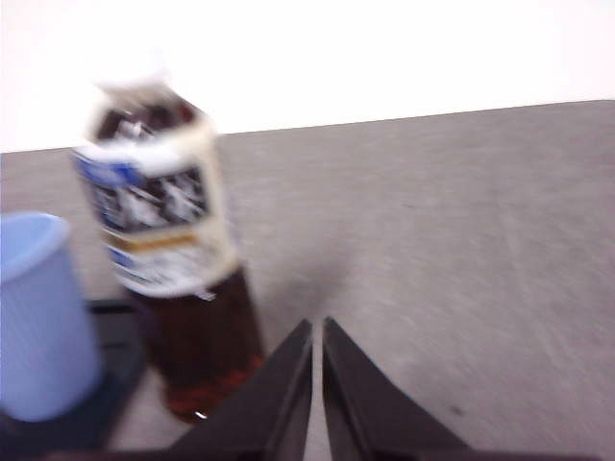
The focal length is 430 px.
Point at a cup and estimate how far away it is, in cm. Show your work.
Position in the image: (50, 357)
Edge pixels: (51, 215), (51, 418)
Apparent size = 418 - 215 = 203 px
Real size ~ 12.2 cm
Depth = focal length * real size / apparent size = 430 * 12.2 / 203 = 25.8 cm
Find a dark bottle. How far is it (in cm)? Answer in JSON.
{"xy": [148, 163], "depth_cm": 17.1}
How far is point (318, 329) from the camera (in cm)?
31.2
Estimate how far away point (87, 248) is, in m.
0.439
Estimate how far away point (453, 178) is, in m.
0.502
